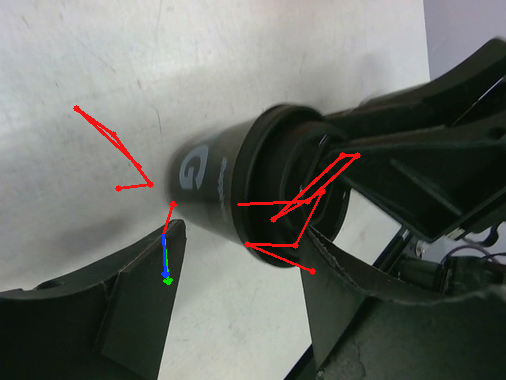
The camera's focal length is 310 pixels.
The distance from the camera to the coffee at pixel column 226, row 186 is 15 centimeters.
